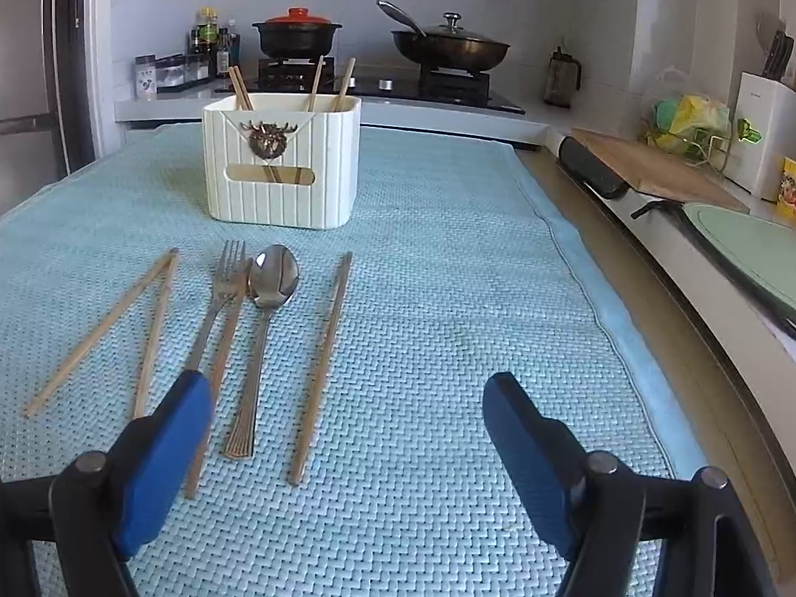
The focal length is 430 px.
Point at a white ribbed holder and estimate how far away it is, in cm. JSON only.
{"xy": [323, 139], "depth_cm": 40.3}
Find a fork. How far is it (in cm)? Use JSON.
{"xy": [231, 261], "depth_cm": 38.0}
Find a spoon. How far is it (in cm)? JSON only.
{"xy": [273, 274], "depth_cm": 34.0}
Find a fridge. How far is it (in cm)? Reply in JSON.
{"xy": [3, 139], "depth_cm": 95.1}
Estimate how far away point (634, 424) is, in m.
0.221
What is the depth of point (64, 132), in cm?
89.9
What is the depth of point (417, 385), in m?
0.264
